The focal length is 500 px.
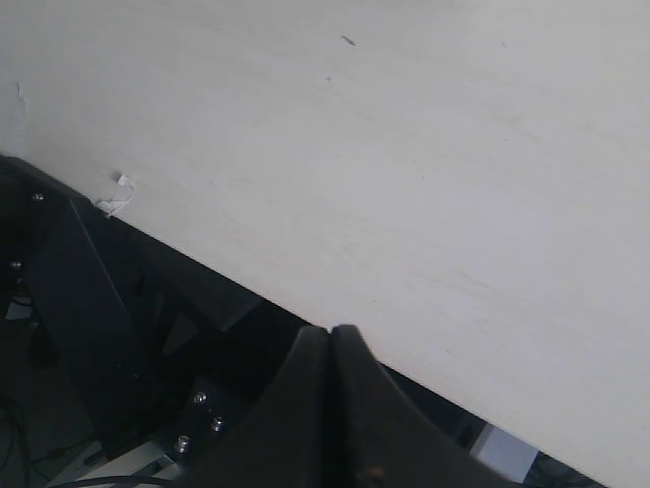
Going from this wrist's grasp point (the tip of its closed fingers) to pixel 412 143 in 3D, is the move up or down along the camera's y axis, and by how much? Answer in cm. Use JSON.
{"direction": "up", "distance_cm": 9.3}

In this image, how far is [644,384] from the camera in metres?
0.310

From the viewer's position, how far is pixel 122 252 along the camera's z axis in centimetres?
51.4

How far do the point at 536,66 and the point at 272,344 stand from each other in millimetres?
361

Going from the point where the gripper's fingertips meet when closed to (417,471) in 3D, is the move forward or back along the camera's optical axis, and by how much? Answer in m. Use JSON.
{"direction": "back", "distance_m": 0.057}

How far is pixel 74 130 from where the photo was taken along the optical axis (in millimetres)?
511

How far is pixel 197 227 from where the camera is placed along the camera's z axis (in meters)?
0.447

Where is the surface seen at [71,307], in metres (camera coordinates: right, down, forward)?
(-0.254, 0.085, 0.510)

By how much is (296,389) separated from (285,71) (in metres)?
0.367

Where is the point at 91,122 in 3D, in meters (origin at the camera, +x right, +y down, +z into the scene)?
(-0.230, -0.101, 0.502)

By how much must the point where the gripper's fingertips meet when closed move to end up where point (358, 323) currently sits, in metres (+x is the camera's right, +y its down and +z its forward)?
(0.025, 0.043, 0.264)

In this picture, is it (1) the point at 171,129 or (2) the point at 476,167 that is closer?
(2) the point at 476,167

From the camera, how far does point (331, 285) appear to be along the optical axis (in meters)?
0.394

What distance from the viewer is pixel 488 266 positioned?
0.348 metres

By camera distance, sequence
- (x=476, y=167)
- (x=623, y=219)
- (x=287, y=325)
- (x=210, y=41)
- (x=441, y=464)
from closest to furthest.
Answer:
(x=441, y=464) < (x=623, y=219) < (x=476, y=167) < (x=210, y=41) < (x=287, y=325)

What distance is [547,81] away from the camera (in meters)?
0.339

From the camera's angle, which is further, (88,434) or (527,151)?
(88,434)

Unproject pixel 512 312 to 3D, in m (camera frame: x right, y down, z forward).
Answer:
(0.128, 0.060, 0.341)

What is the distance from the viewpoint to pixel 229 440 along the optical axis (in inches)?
2.76

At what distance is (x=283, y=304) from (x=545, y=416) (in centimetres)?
20.4

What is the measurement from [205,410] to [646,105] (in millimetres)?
378

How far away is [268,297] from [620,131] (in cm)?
27.9

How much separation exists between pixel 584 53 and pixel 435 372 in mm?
238

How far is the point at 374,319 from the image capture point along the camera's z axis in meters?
0.379

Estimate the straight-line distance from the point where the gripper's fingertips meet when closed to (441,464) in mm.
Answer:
56

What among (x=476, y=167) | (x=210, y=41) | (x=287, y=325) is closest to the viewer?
(x=476, y=167)
